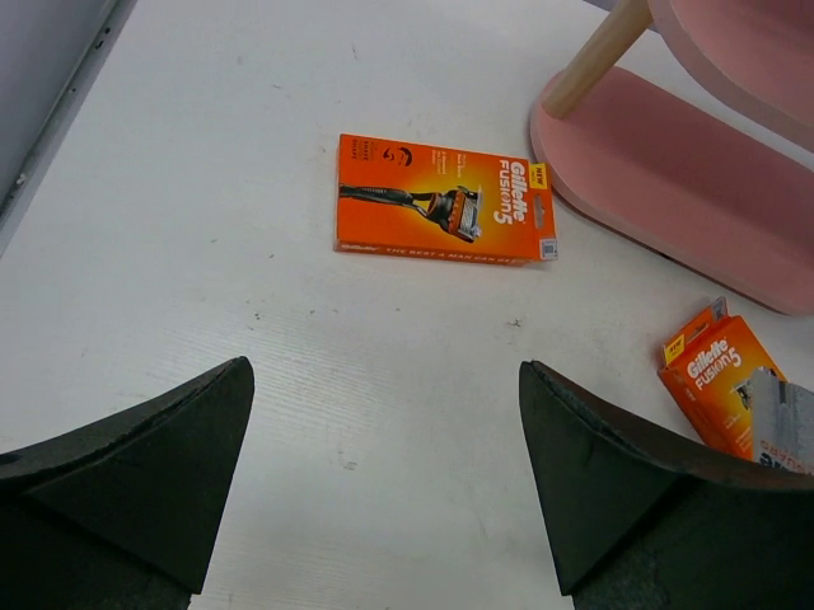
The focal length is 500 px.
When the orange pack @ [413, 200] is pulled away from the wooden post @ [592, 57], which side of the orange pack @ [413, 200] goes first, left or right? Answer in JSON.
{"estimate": "left"}

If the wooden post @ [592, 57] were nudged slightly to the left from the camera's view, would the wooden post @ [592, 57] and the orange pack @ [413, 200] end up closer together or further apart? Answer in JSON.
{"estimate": "closer together"}

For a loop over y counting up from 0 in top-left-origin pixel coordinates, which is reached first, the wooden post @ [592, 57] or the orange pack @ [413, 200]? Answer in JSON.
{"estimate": "the wooden post"}

